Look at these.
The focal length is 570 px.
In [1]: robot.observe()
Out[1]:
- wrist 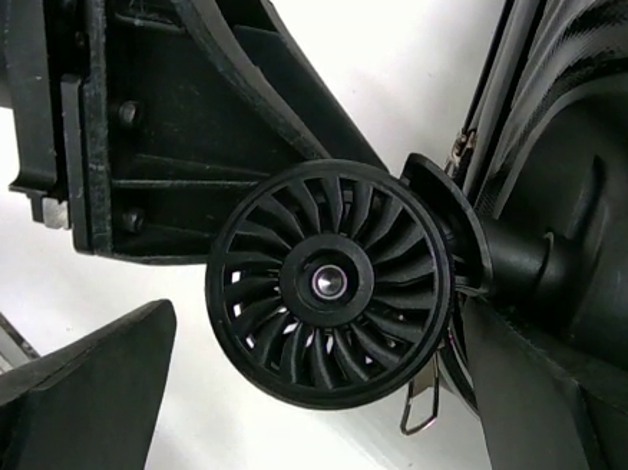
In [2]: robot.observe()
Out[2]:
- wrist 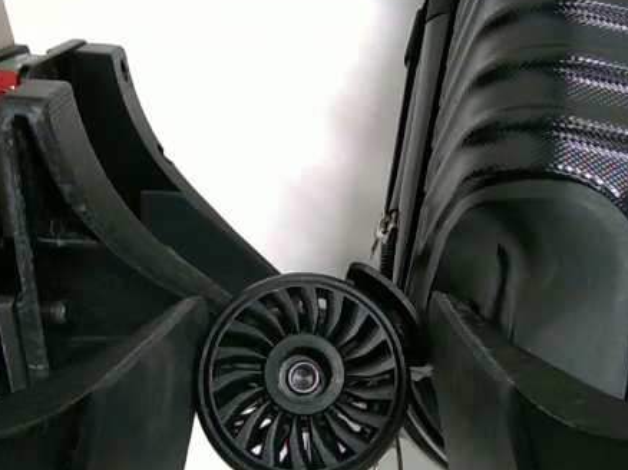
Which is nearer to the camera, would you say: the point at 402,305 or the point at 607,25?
The point at 402,305 is in front.
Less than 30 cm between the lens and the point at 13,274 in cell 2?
Yes.
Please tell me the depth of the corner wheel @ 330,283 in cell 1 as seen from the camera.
It's about 12.7 cm away.
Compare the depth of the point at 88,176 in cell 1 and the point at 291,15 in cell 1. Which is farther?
The point at 291,15 in cell 1 is further away.
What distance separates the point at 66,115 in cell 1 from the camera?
Approximately 13.6 cm.
